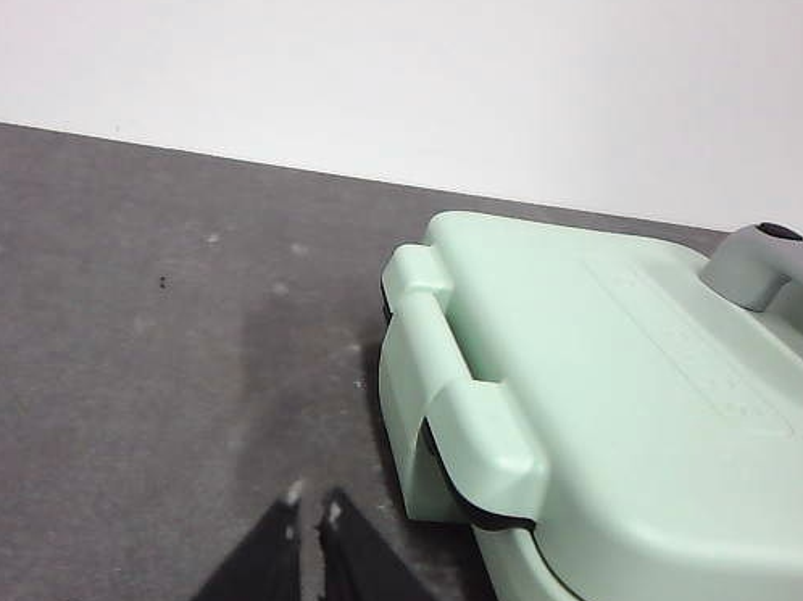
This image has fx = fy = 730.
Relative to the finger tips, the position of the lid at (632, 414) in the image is higher.
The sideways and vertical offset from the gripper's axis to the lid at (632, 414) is 10.6 cm to the right and 4.0 cm down.
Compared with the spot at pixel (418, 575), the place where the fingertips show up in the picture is higher.
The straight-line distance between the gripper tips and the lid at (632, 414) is 16.4 cm.
